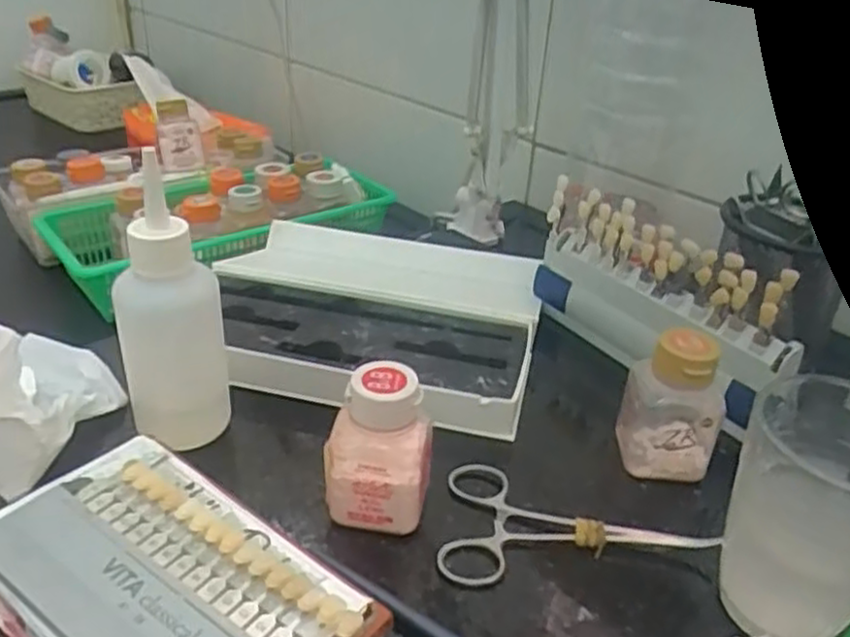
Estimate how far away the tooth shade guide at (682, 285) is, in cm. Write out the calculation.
Opposite edges: (544, 249), (800, 366)
Real size ≈ 16.8 cm
Apparent size = √((800 - 544)² + (366 - 249)²) = 281 px
Focal length ≈ 730 px
Depth = focal length × real size / apparent size = 730 × 16.8 / 281 = 43.6 cm
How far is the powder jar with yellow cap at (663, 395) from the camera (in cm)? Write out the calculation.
Opposite edges: (694, 329), (654, 480)
Real size ≈ 7.7 cm
Apparent size = √((694 - 654)² + (480 - 329)²) = 156 px
Depth = focal length × real size / apparent size = 730 × 7.7 / 156 = 36.0 cm
